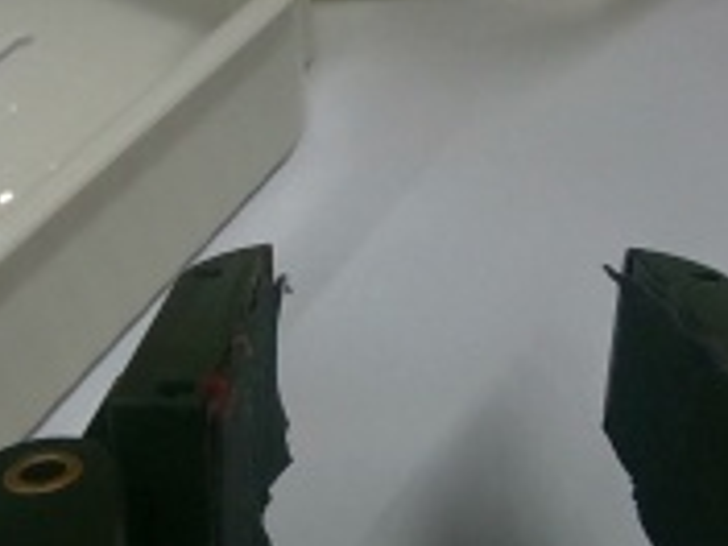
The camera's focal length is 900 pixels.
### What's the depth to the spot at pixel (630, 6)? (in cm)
~19.0 centimeters.

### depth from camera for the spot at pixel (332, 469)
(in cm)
~13.2 centimeters.

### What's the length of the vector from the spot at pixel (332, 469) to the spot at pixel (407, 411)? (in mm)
~15 millimeters.

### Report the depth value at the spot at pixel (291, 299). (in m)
~0.151 meters.

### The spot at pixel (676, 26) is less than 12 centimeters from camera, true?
No.

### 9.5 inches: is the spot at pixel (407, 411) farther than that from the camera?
No.

